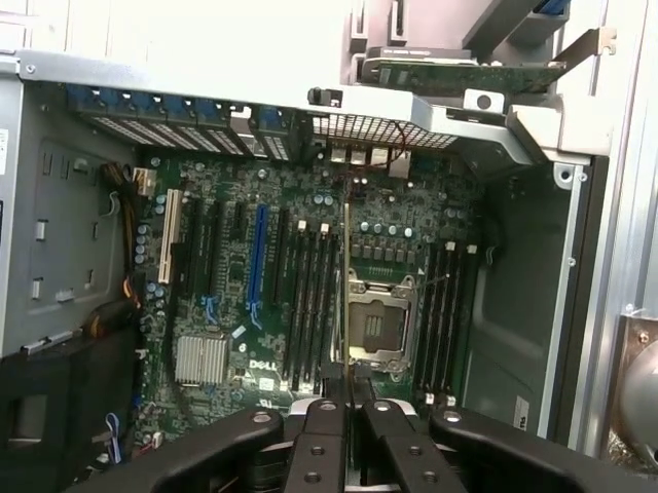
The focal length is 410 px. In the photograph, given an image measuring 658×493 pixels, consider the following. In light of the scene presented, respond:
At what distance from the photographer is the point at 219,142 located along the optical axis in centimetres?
32.1

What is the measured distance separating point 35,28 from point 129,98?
0.076 meters

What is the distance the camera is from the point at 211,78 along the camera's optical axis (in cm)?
22.7

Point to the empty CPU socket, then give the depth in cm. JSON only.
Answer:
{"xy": [378, 323], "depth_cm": 38.2}

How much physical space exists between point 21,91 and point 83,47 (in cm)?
20.0

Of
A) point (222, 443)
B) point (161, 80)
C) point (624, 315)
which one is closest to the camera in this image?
point (222, 443)

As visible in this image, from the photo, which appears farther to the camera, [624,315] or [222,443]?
[624,315]

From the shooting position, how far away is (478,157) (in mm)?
298

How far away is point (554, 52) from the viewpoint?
39.6 centimetres

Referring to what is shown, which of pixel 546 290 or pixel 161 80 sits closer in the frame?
pixel 161 80

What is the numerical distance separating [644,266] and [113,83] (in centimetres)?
49.1

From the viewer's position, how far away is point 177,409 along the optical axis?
15.16 inches

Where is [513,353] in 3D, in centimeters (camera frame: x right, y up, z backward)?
(14.0, -7.7, -30.4)

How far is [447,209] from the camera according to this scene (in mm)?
381

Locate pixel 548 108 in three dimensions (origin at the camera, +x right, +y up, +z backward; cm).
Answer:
(13.2, 8.6, -23.9)

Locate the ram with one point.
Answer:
(346,297)

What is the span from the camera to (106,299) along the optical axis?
348mm

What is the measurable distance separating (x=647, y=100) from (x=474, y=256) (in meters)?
0.241

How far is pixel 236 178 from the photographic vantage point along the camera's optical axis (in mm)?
378
